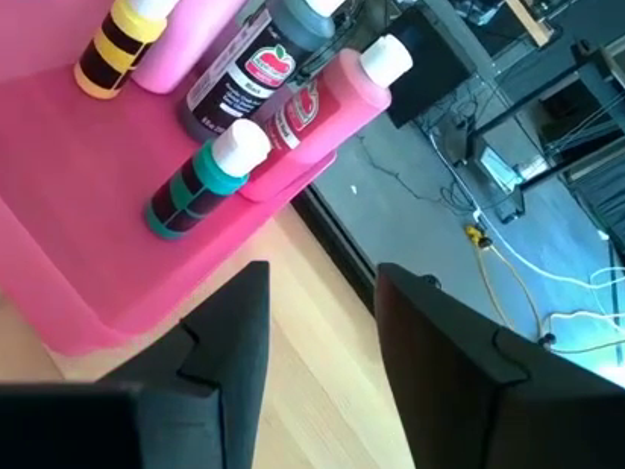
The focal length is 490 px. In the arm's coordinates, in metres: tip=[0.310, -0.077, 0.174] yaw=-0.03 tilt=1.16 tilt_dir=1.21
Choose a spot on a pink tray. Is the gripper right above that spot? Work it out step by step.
Pink tray: at (35, 163)
Going straight down, the gripper lands at: (50, 449)
Offset right in the image ≈ -0.056 m
Offset up in the image ≈ 0.150 m
Image right, in the arm's axes = (cos(yaw), sin(yaw)) = (cos(-0.03), sin(-0.03)) = (1.000, -0.030)
Image up, in the arm's axes = (-sin(yaw), cos(yaw)) = (0.030, 1.000)
Move = offset right × image right + offset up × image up = -0.056 × (1.000, -0.030) + 0.150 × (0.030, 1.000) = (-0.052, 0.152) m
Target = tip + move = (0.310, -0.077) + (-0.052, 0.152) = (0.258, 0.075) m
Distance to move = √((-0.052)² + 0.152²) = 0.161 m
Lined up (within 0.02 m)? 0.161 ≥ 0.02, so no
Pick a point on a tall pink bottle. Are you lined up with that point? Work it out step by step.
Tall pink bottle: at (346, 96)
Going straight down, the gripper lands at: (50, 449)
Offset right in the image ≈ 0.092 m
Offset up in the image ≈ 0.204 m
Image right, in the arm's axes = (cos(yaw), sin(yaw)) = (cos(-0.03), sin(-0.03)) = (1.000, -0.030)
Image up, in the arm's axes = (-sin(yaw), cos(yaw)) = (0.030, 1.000)
Move = offset right × image right + offset up × image up = 0.092 × (1.000, -0.030) + 0.204 × (0.030, 1.000) = (0.098, 0.201) m
Target = tip + move = (0.310, -0.077) + (0.098, 0.201) = (0.408, 0.124) m
Distance to move = √(0.098² + 0.201²) = 0.224 m
Lined up (within 0.02 m)? 0.224 ≥ 0.02, so no
